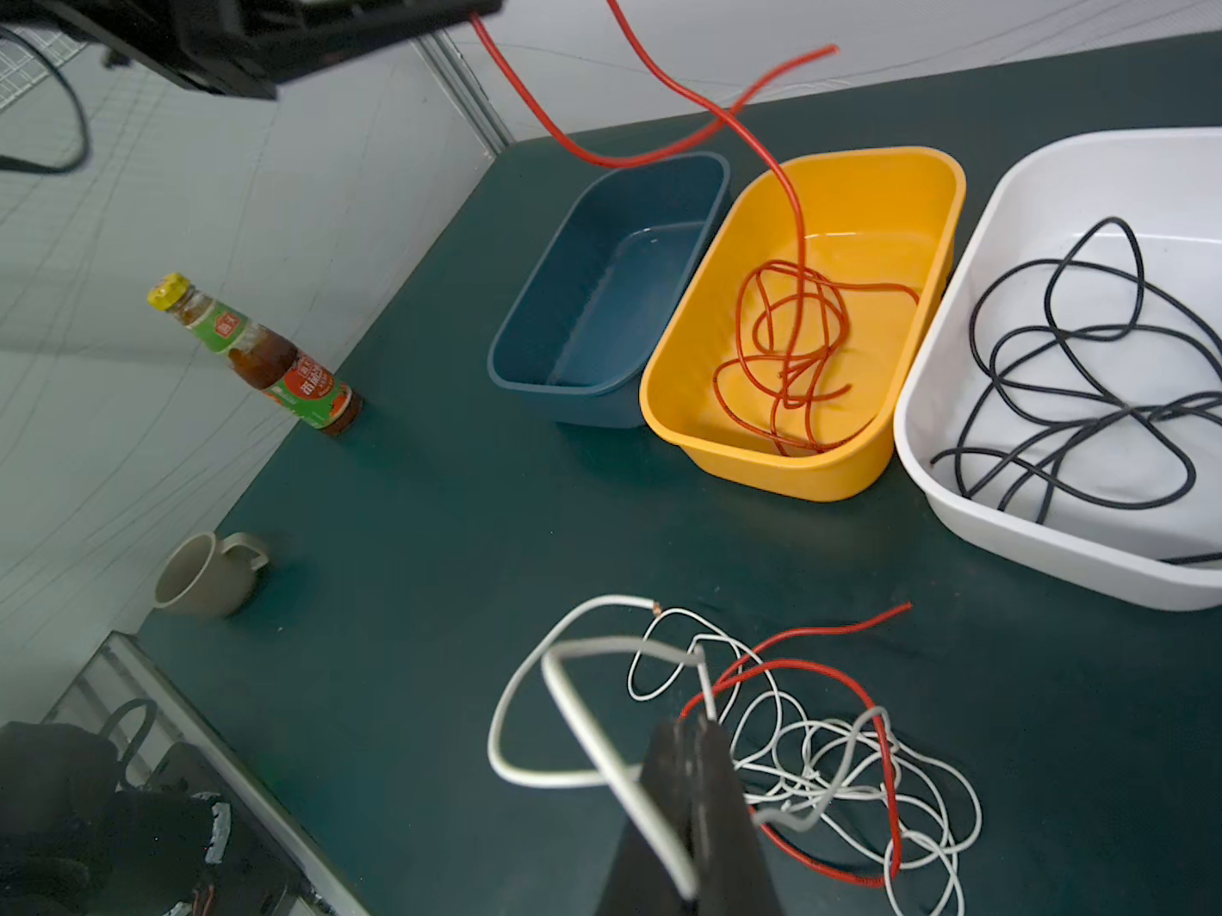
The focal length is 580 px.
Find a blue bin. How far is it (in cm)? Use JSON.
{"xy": [576, 339], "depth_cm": 54.4}
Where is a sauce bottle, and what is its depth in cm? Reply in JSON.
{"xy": [266, 361], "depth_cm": 54.7}
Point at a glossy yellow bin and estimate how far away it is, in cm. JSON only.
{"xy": [886, 195], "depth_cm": 44.1}
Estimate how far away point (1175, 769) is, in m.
0.24
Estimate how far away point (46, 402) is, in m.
0.53
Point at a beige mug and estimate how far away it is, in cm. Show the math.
Location: (208, 576)
Edge pixels: (208, 617), (215, 534)
Span in pixels = sqrt((215 - 208)^2 + (617 - 534)^2) = 83 px
True span: about 6.9 cm
Depth = focal length * true span / span in pixels = 580 * 6.9 / 83 = 48.2 cm
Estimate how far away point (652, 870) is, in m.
0.07
